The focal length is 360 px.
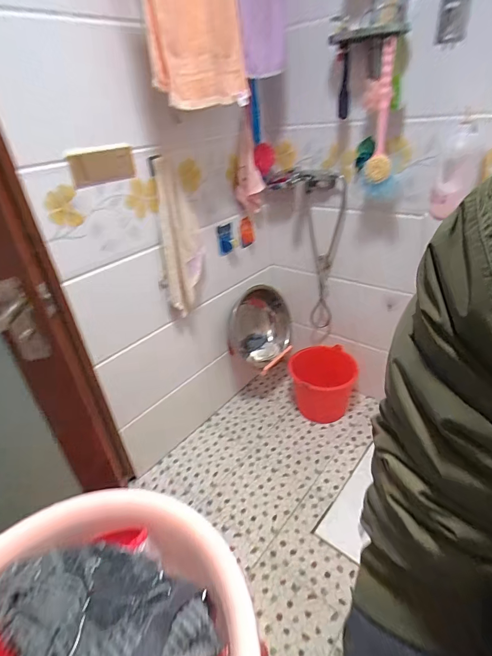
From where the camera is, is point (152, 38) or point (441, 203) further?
point (441, 203)

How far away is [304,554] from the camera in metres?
1.182

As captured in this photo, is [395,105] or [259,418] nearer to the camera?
[395,105]

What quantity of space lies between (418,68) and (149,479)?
1727 millimetres

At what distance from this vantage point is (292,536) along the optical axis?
4.059 ft

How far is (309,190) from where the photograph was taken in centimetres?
148.4

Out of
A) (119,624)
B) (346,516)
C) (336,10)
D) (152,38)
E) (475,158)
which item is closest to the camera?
(119,624)

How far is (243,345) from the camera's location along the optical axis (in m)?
1.741

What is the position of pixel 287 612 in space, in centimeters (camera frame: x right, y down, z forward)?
(12.3, 83.5, 105.1)

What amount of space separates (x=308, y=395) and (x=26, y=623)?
1492mm

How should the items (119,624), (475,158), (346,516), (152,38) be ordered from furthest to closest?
1. (346,516)
2. (475,158)
3. (152,38)
4. (119,624)

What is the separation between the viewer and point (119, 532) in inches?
15.54

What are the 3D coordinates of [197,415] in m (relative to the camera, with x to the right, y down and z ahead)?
(-0.297, 0.541, 2.200)

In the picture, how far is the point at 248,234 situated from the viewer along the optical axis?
1610 millimetres

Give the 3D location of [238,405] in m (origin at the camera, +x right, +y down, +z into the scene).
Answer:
(-0.035, 0.388, 1.780)

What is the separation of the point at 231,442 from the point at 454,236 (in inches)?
59.25

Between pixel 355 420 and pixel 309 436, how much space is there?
0.242 meters

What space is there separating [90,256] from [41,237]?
0.492 feet

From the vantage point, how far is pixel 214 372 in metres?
2.243

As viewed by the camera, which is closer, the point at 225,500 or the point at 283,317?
the point at 225,500

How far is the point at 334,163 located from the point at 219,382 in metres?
1.415

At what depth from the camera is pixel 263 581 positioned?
3.669ft

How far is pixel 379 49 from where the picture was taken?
1149 mm
